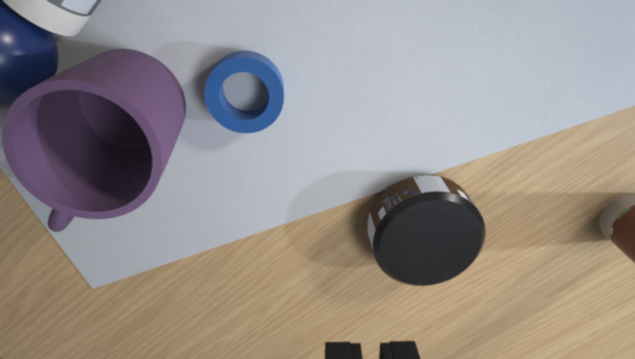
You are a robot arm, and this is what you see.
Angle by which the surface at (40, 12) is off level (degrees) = 21
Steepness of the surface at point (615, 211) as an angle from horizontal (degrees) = 90
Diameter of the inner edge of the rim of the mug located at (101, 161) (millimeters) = 70
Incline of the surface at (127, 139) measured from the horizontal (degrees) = 0
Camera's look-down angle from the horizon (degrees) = 62
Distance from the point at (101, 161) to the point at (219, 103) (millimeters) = 86
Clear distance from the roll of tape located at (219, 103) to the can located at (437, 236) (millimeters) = 103
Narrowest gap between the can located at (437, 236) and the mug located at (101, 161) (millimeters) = 152
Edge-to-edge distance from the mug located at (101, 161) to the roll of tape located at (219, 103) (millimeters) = 16
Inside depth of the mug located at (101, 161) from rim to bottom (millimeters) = 80
